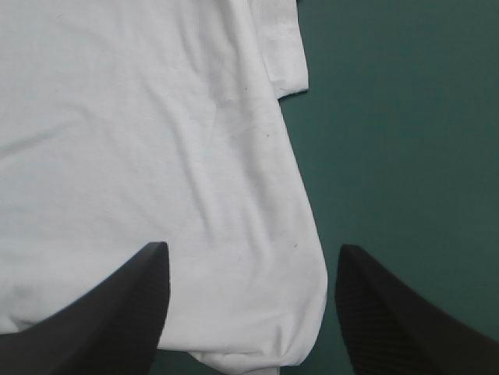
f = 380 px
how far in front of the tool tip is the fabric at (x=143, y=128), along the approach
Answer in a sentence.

It's 0.295 m.

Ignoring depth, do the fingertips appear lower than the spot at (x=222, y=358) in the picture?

No.

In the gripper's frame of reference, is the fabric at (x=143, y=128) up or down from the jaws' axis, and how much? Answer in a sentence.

Move 0.031 m down.

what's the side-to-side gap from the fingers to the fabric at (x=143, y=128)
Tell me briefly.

Looks like 0.114 m to the left.

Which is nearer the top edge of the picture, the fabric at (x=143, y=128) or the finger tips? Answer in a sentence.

The fabric at (x=143, y=128) is closer to the top edge than the finger tips.

